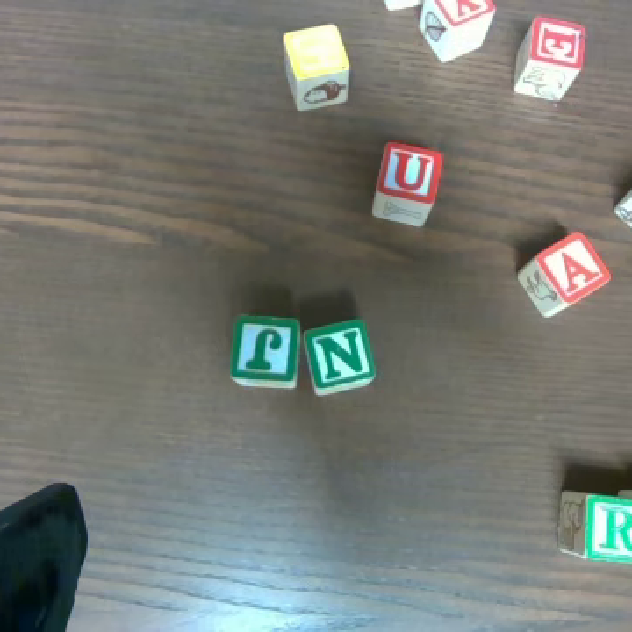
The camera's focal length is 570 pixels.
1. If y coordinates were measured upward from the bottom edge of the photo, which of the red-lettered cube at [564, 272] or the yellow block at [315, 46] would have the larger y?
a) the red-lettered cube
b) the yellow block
b)
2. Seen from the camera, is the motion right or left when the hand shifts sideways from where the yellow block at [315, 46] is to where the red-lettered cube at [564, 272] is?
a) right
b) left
a)
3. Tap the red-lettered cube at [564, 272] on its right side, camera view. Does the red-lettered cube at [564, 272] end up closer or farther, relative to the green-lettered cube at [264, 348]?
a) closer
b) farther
a)
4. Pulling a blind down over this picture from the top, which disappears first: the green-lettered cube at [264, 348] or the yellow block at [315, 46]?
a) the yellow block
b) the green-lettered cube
a)
